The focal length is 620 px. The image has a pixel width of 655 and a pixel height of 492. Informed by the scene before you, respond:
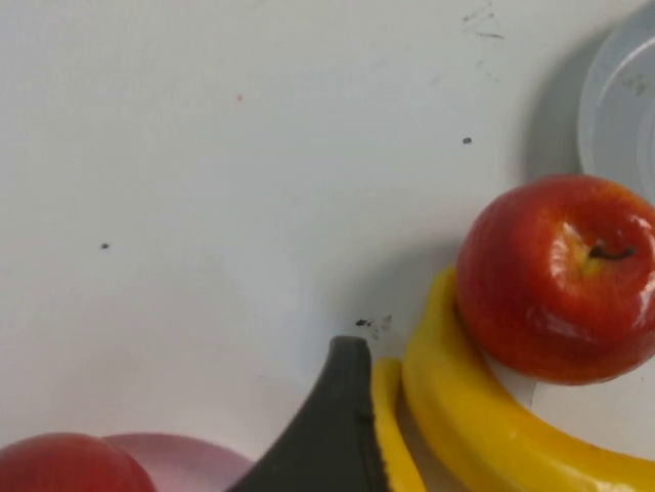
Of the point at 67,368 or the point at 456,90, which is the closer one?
the point at 67,368

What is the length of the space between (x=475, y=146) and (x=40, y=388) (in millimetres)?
231

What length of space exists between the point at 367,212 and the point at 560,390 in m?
0.12

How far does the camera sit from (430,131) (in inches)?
12.36

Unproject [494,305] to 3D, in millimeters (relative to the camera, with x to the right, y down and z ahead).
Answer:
(59, 16, 214)

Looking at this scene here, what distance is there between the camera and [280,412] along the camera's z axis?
26.7 centimetres

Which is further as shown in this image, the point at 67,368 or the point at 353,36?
the point at 353,36

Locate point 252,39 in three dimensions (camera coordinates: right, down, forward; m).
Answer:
(-0.038, -0.116, 0.329)

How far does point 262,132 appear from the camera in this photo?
31.3 centimetres

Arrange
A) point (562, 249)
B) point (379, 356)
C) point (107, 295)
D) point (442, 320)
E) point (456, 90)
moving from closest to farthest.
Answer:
point (379, 356), point (562, 249), point (442, 320), point (107, 295), point (456, 90)

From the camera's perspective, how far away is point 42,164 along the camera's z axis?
303mm

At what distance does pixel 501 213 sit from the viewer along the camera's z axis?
0.22m

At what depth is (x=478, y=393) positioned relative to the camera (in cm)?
21.9

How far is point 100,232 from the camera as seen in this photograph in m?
0.29

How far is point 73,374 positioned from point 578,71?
0.29m

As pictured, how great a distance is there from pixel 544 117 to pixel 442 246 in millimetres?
89

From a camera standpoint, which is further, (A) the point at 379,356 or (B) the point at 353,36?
(B) the point at 353,36

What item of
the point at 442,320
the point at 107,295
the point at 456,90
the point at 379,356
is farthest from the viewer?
the point at 456,90

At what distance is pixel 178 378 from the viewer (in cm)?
27.2

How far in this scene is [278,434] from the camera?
0.27 m

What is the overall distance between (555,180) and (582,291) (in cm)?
4.4

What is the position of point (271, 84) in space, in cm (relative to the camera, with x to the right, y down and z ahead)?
(-2.7, -9.0, 32.1)
